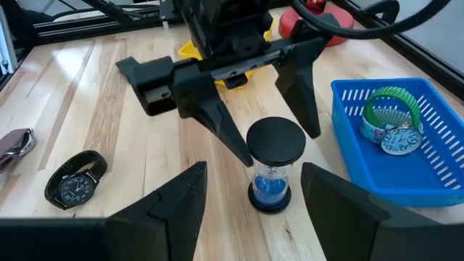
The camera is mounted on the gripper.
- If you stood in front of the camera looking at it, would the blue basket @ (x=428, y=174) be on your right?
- no
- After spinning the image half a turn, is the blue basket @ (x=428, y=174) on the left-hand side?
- yes
